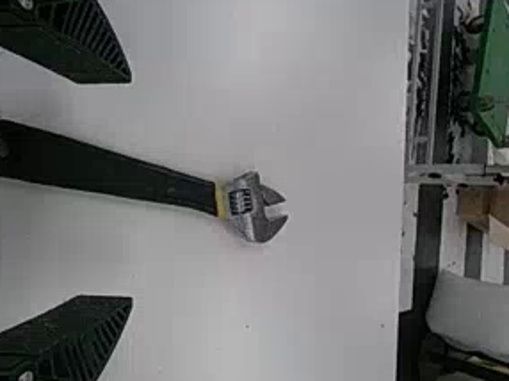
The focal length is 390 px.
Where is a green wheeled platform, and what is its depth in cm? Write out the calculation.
Location: (499, 70)
Opposite edges: (486, 138), (505, 0)
Size in the image = sqrt((505 - 486)**2 + (138 - 0)**2) = 139 px
Actual size ~ 90.6 cm
Depth = focal length * actual size / size in the image = 390 * 90.6 / 139 = 254.2 cm
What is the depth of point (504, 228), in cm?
254.5
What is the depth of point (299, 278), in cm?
31.8
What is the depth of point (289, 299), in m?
0.31
